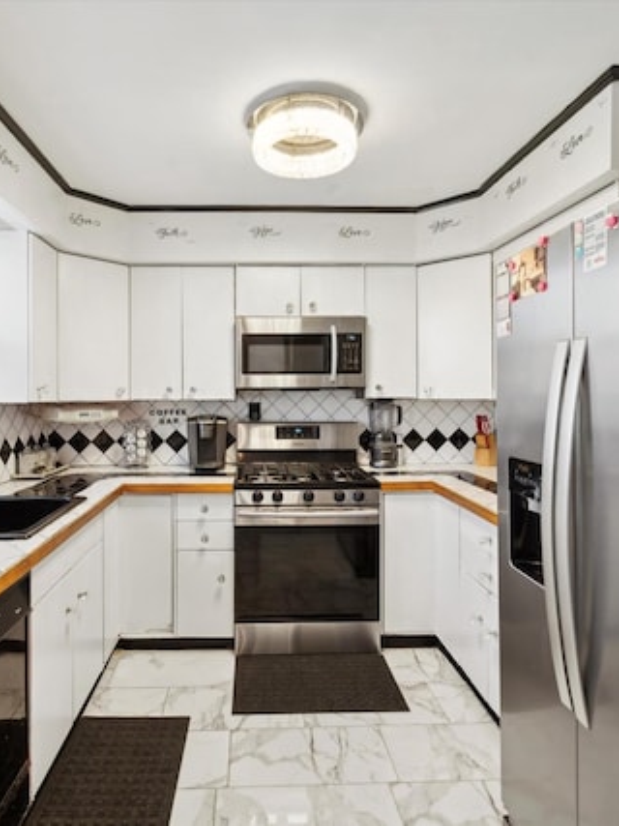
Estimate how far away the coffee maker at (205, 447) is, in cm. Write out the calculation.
Edges: (207, 414), (207, 473)
Physical size ≈ 35.4 cm
Size in pixels = 473 - 414 = 59 px
Focal length ≈ 490 px
Depth = focal length * physical size / size in pixels = 490 * 35.4 / 59 = 294.0 cm
